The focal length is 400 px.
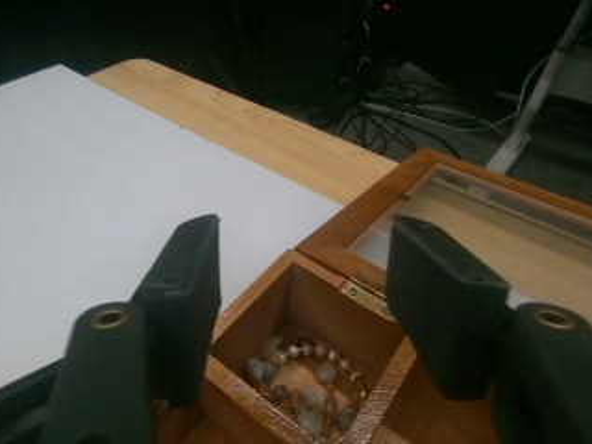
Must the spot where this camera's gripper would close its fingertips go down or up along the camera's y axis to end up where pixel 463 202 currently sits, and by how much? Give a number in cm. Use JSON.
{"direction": "up", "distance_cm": 2.3}

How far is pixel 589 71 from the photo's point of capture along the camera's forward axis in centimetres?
129.4

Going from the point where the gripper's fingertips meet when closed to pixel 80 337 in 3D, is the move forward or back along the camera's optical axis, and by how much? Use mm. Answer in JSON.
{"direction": "back", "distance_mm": 54}

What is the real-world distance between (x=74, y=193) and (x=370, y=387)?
237mm

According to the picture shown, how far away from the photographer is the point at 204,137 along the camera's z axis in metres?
0.375

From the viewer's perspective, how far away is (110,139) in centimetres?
33.0

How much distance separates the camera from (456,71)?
64.77 inches

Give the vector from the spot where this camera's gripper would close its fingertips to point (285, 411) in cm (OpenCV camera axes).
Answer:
(-0.3, 7.4, 6.2)

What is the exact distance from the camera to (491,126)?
167.9 centimetres

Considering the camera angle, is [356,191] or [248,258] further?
[356,191]

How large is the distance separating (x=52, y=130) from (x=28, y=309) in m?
0.192

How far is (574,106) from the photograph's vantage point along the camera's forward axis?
1.675 meters

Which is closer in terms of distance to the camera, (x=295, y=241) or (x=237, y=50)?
(x=295, y=241)

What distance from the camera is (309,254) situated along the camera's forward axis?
0.189 m

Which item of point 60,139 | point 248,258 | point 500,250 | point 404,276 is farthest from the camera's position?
point 60,139

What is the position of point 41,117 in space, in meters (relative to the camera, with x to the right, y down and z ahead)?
(-0.234, -0.096, 0.347)

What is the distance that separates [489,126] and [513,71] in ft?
0.737

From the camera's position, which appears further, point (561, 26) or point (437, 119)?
point (437, 119)

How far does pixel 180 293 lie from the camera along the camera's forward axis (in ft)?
0.219

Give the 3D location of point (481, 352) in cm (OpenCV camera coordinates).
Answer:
(3.2, 2.3, 7.3)

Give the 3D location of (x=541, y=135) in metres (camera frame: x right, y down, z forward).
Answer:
(0.942, -0.333, 1.638)

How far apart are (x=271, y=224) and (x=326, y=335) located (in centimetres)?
9.6

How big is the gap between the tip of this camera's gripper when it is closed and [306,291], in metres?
0.079

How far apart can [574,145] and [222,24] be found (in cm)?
137.1

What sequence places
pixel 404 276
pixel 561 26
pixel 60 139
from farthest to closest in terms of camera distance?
pixel 561 26 → pixel 60 139 → pixel 404 276

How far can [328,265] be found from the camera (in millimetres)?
185

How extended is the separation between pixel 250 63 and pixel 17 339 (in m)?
1.469
